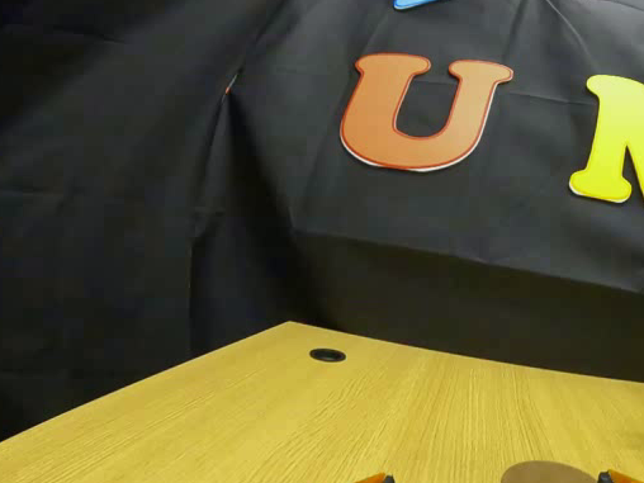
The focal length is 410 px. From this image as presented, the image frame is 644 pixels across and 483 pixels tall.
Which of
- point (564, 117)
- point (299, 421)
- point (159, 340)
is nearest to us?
point (299, 421)

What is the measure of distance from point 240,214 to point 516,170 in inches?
19.44

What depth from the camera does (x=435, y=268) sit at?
631 millimetres

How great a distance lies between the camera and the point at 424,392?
1.460ft

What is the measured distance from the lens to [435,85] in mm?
681

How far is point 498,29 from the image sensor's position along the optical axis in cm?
65.3

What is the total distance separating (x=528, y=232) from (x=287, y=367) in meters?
0.43

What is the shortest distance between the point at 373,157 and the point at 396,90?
0.15 m

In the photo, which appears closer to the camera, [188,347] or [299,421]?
[299,421]

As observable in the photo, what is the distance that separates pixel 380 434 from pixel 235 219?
534mm

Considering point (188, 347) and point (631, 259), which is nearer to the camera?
point (631, 259)

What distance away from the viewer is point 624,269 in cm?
51.2

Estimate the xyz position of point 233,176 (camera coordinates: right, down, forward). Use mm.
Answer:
(-176, -139, 759)

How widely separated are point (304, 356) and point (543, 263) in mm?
401

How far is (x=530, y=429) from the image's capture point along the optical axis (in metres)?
0.34

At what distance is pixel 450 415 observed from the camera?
37.8 centimetres

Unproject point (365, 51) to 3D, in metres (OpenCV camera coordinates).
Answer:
(0.040, -0.428, 0.737)

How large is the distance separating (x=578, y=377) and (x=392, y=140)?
1.854 feet

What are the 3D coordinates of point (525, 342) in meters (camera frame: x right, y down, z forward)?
(0.325, 0.186, 0.574)

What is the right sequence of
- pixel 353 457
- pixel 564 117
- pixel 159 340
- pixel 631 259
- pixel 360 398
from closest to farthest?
1. pixel 353 457
2. pixel 360 398
3. pixel 631 259
4. pixel 564 117
5. pixel 159 340

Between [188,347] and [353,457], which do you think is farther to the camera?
[188,347]

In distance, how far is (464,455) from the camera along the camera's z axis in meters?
0.29

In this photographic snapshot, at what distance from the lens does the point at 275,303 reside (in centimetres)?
74.6
